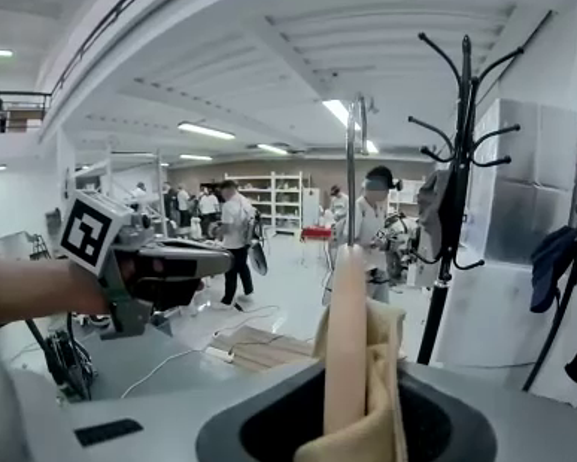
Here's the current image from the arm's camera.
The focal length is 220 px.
**At what distance from the camera does the spot at pixel (282, 63) appear? No need to be exact. Don't use digits.**
one hundred ninety-eight centimetres

**Estimate how far from the lens the spot at pixel (246, 324) is. No need to be exact. Don't use digits.**
two hundred sixty-two centimetres

**whats closer to the camera the spot at pixel (175, 376) or the spot at pixel (203, 127)**
the spot at pixel (175, 376)

**Which has the lower depth value, the spot at pixel (248, 283) or the spot at pixel (395, 54)?**
the spot at pixel (395, 54)

**how far apart the spot at pixel (175, 376) and the spot at pixel (246, 324)
No need to be exact. Don't use digits.**
one hundred twenty centimetres

**what's the real distance the spot at pixel (282, 63) to the spot at pixel (248, 283)
No need to be exact. Don't use digits.**
two hundred eighty centimetres

**If you stretched a string from the spot at pixel (395, 54) straight to the spot at pixel (178, 103), how long would it be? No need to be exact. Don't use digits.**
three hundred two centimetres

